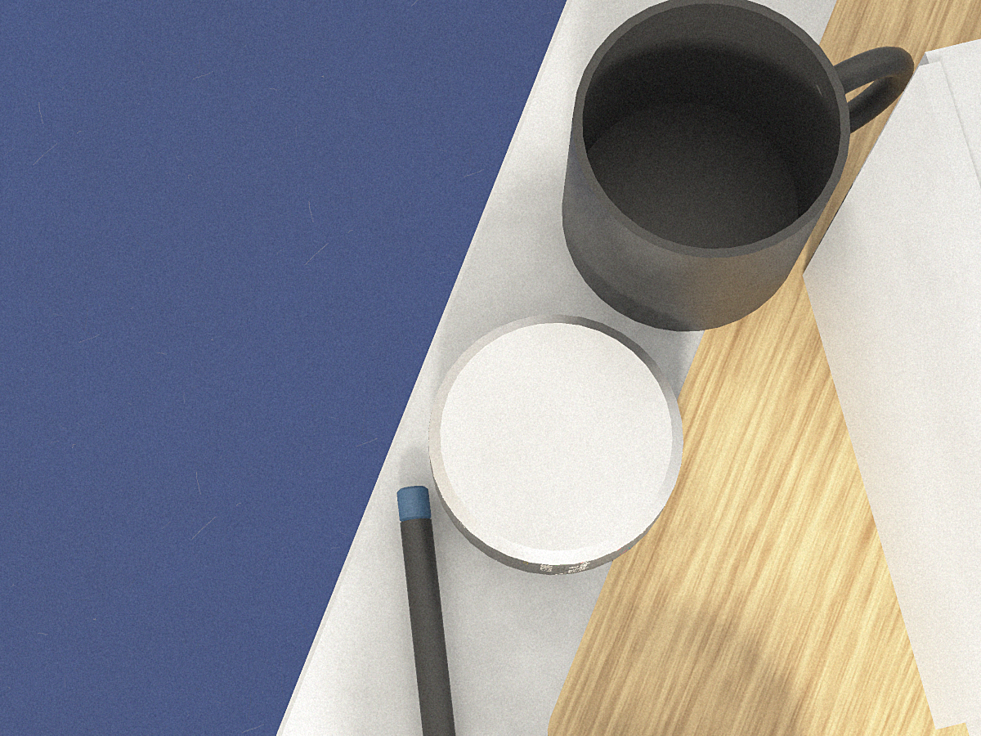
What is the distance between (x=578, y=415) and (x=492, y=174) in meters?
1.040

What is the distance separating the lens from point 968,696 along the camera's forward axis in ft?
2.128

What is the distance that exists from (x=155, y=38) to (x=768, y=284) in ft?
3.716

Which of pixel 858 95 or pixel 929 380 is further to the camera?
pixel 858 95

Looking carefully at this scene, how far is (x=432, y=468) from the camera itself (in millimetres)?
692

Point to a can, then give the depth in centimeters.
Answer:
(554, 444), 69.0 centimeters

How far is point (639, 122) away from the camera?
0.747 meters

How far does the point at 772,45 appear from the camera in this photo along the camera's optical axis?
26.64 inches

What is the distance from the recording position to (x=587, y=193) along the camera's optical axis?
0.656m

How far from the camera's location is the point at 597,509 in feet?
2.247

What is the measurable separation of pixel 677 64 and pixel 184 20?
3.607ft

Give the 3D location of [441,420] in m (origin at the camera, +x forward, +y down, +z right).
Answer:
(0.691, 0.017, -0.016)

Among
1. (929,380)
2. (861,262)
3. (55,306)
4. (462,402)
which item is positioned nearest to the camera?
(929,380)

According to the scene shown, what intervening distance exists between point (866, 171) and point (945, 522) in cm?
10.8

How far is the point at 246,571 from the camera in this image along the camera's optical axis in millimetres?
1643

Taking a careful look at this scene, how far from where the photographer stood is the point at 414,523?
0.708m

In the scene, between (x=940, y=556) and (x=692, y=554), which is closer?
(x=940, y=556)

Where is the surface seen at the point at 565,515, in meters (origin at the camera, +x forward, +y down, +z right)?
(0.684, 0.048, 0.025)
